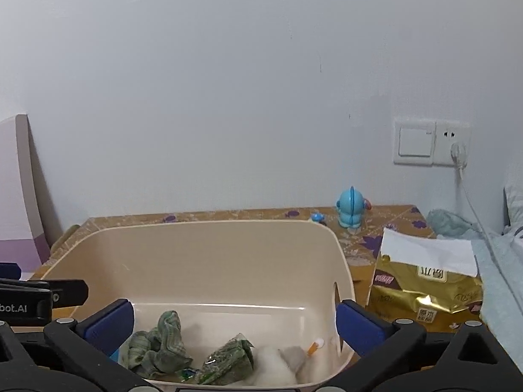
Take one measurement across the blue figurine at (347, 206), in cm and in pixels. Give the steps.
Real size ≈ 5.2 cm
Edge pixels: (337, 200), (362, 216)
Apparent size = √((362 - 337)² + (216 - 200)²) = 30 px
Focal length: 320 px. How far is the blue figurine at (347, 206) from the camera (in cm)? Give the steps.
Depth = focal length × real size / apparent size = 320 × 5.2 / 30 = 55.5 cm
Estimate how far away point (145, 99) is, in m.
0.560
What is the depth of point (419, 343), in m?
0.077
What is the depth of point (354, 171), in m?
0.578
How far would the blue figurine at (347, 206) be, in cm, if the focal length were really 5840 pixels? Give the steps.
Depth = focal length × real size / apparent size = 5840 × 5.2 / 30 = 1012.3 cm
